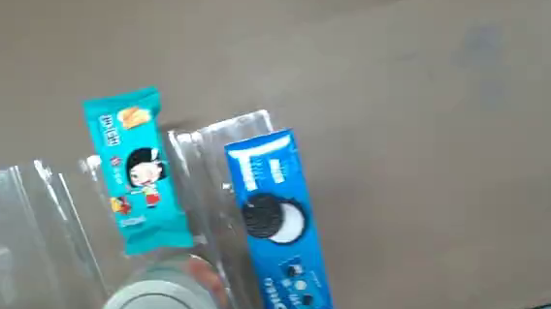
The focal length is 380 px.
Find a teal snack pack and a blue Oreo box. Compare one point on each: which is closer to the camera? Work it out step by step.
Teal snack pack: pixel (151, 221), depth ≈ 28.0 cm
Blue Oreo box: pixel (264, 163), depth ≈ 31.9 cm
Depths: 28.0 < 31.9
Answer: teal snack pack
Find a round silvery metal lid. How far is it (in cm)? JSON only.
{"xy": [171, 292], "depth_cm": 24.1}
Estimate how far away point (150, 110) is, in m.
0.27
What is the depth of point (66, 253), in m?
0.41
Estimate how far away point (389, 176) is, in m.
0.41
